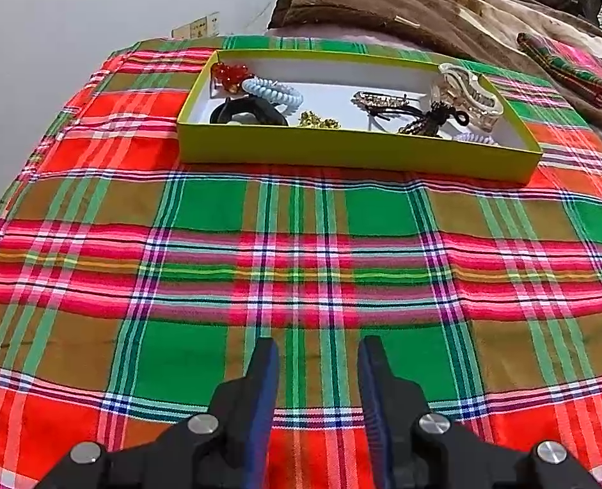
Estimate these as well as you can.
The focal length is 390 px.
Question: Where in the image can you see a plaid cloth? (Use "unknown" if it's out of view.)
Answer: 295,255

